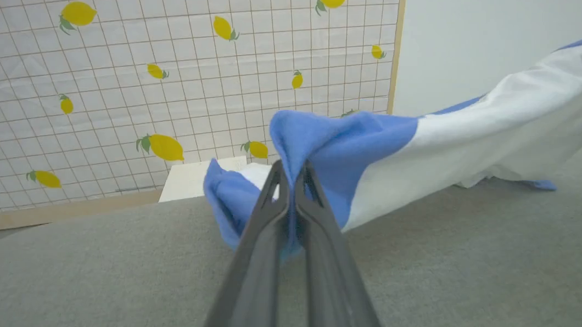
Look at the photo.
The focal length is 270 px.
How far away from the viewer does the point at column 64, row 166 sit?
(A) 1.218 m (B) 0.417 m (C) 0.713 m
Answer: (C)
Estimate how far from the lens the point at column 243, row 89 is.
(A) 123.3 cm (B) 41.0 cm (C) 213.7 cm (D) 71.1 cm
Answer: (D)
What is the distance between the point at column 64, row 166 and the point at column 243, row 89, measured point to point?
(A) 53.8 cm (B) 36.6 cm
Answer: (A)
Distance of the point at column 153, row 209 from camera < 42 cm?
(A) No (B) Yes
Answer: (B)
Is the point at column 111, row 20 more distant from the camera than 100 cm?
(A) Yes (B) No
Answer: (B)
